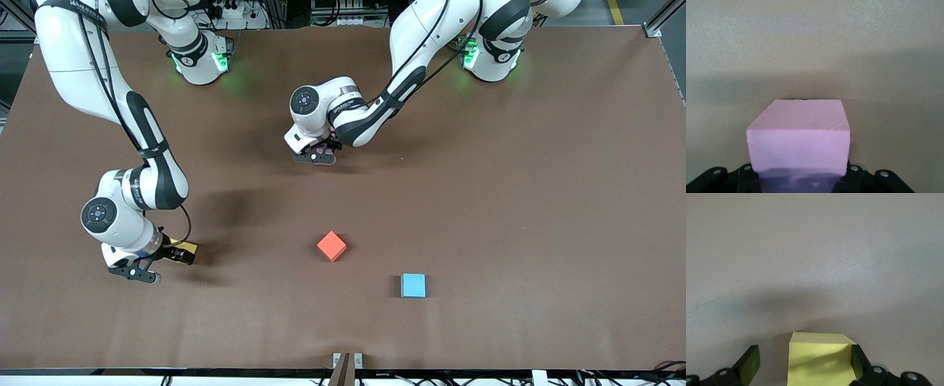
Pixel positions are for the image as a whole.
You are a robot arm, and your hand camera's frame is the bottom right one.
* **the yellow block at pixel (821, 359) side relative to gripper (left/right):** right
